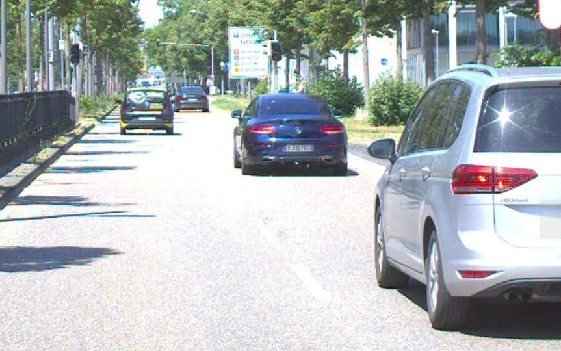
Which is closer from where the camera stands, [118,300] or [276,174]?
[118,300]

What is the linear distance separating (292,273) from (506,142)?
577 centimetres

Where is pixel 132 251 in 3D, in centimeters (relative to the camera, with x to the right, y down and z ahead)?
(-137, 70, 2054)

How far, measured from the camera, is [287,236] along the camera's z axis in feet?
75.4

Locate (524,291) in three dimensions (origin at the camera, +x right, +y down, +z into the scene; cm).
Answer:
(138, 65, 1273)

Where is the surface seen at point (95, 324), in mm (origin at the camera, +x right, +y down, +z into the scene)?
(-1214, 966, 14589)

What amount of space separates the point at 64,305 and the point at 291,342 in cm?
267

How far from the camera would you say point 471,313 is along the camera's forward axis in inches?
515

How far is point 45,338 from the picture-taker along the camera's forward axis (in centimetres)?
1365

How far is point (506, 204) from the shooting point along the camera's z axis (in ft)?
41.9

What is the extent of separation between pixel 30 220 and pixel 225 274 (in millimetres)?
7674

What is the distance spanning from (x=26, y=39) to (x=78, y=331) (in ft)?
112

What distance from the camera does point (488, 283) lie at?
1281 cm

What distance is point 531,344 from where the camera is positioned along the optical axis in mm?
13548

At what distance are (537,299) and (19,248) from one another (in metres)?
9.24

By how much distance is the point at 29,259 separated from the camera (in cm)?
1970

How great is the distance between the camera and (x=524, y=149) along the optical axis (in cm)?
1257

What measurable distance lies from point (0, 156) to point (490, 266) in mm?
22329

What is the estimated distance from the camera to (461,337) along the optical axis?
1334cm
